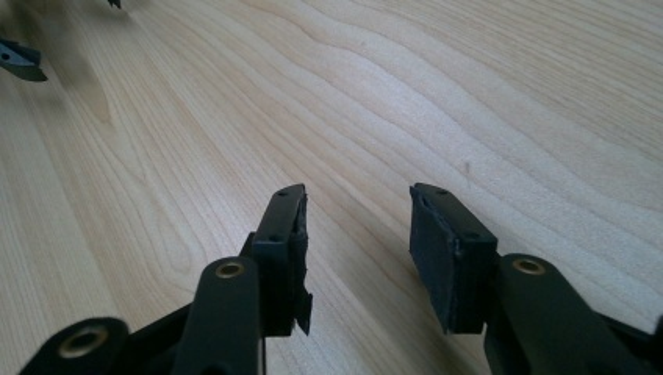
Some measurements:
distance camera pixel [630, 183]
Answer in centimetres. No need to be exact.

Roughly 11 centimeters.

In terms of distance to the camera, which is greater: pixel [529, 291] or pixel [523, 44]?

Pixel [523, 44].

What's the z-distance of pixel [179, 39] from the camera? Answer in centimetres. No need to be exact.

Roughly 19 centimeters.

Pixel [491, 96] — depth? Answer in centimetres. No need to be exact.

Roughly 13 centimeters.

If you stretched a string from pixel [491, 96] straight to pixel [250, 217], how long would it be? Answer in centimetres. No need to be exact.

Roughly 11 centimeters.

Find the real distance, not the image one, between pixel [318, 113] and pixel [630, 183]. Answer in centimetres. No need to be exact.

Roughly 11 centimeters.

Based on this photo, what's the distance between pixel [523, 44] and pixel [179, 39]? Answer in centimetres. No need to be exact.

Roughly 18 centimeters.

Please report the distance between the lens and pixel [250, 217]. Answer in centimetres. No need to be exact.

Roughly 14 centimeters.

